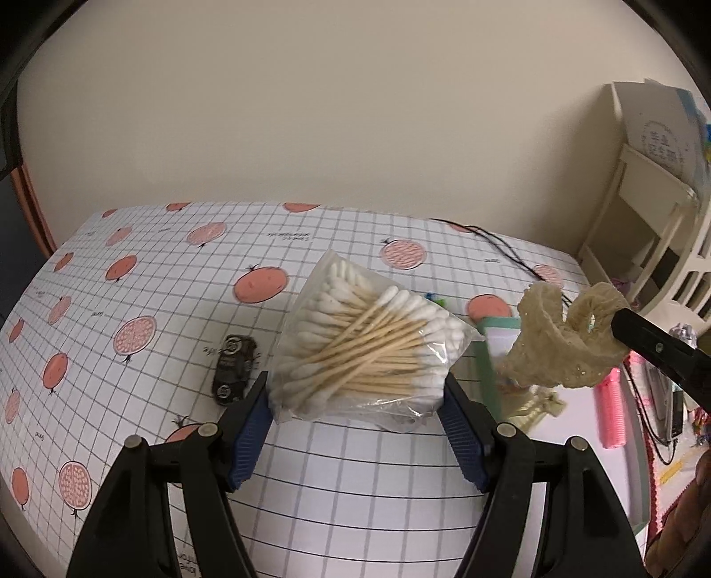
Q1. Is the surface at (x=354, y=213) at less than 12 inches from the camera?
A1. No.

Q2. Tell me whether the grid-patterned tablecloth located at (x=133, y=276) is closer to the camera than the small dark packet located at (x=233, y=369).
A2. No.

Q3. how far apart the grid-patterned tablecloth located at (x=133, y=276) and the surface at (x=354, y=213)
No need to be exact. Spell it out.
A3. Fifteen inches.

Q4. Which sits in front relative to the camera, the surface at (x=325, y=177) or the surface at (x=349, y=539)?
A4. The surface at (x=349, y=539).

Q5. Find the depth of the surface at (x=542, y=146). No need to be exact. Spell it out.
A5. Fourteen inches.

